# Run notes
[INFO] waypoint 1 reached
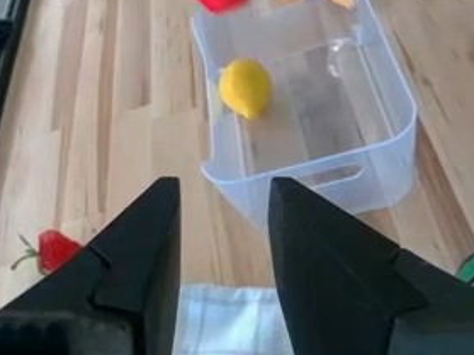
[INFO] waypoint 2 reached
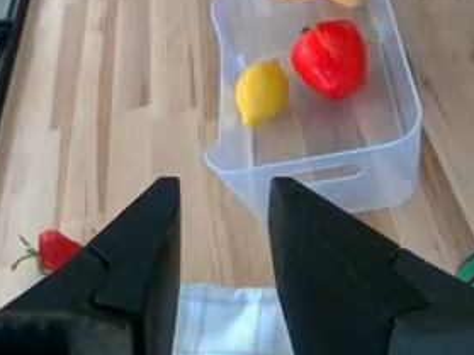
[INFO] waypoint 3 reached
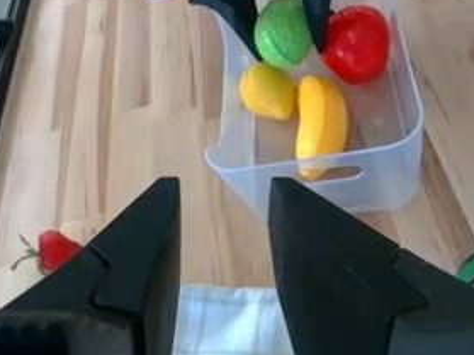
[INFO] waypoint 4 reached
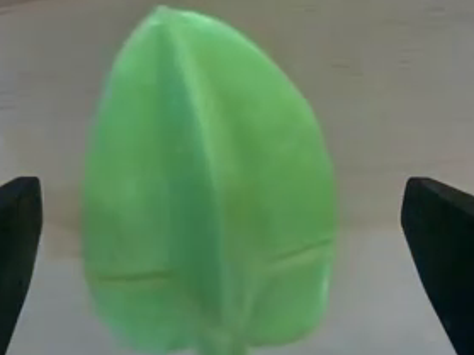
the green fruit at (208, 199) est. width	5 cm
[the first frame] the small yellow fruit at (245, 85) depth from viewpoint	47 cm
